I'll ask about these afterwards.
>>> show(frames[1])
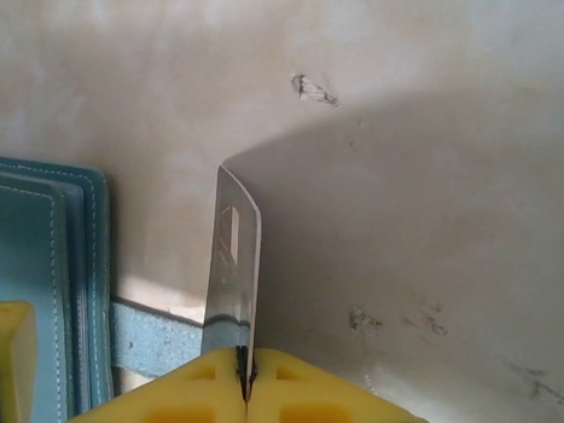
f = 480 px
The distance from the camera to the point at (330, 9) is 10.3 centimeters.
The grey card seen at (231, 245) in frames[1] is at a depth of 11.4 centimeters.
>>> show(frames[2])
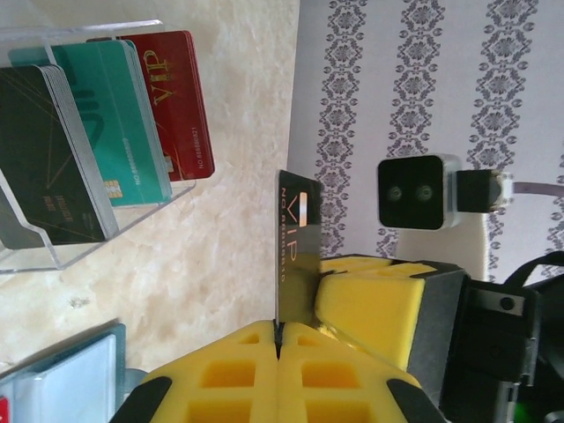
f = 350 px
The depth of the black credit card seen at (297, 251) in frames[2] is 10.4 centimeters.
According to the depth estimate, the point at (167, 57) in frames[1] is 12.4 centimeters from the camera.
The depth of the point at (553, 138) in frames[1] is 8.9 centimeters.
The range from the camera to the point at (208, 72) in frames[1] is 11.9 centimeters.
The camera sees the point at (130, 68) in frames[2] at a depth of 16.6 centimeters.
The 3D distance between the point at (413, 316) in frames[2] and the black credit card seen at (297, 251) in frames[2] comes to 5.5 centimeters.
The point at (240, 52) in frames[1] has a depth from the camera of 11.4 centimeters.
